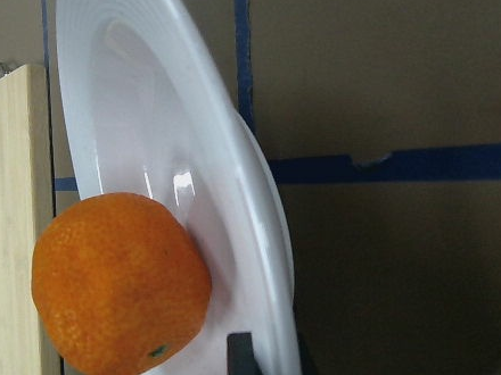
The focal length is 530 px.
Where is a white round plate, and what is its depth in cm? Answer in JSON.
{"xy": [155, 130], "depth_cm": 23.2}
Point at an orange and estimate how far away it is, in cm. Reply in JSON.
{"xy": [120, 283], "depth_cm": 17.0}
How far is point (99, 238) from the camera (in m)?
0.178
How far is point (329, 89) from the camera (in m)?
0.183
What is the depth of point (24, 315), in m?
0.430
